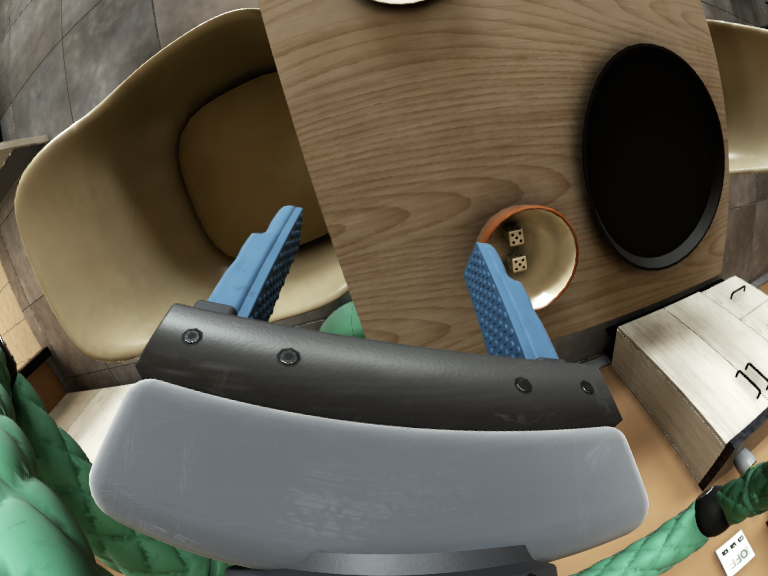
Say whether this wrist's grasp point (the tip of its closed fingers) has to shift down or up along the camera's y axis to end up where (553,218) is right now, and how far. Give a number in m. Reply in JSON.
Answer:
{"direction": "up", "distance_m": 0.060}

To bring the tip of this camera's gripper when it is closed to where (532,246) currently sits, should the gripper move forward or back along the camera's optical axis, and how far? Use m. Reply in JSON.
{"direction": "forward", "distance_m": 0.244}

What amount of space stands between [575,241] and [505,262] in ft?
0.330

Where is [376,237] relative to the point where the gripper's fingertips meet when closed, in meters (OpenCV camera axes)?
(-0.011, -0.040, 0.244)

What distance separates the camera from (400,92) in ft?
1.059

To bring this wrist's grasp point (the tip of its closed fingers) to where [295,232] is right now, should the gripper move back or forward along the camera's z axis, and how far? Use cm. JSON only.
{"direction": "back", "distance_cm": 2.2}

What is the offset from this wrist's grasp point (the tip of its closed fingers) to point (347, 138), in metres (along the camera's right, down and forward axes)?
(-0.044, -0.151, 0.194)

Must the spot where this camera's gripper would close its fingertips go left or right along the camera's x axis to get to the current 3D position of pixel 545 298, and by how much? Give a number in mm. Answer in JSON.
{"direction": "right", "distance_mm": 199}

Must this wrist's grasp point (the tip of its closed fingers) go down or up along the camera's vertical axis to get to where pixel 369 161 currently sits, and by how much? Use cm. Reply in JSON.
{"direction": "up", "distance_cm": 12.5}

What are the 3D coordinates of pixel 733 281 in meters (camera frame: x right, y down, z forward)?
(1.995, -0.037, 1.065)

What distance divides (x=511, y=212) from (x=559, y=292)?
0.124 m

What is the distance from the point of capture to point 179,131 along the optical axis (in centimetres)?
57.6

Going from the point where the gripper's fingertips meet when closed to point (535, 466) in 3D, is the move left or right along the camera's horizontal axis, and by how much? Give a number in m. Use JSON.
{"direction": "right", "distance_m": 0.026}

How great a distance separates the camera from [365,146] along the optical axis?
1.146 feet

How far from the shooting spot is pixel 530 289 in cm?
39.3

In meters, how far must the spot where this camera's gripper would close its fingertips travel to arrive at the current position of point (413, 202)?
0.243

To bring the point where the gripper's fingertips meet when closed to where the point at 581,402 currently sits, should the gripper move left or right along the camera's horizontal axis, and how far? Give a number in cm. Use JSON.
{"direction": "right", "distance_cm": 4.5}

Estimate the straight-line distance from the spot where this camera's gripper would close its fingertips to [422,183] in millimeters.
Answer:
244

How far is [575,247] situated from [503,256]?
9.7 centimetres

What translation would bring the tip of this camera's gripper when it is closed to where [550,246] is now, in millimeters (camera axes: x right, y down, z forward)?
(212, -32, 225)
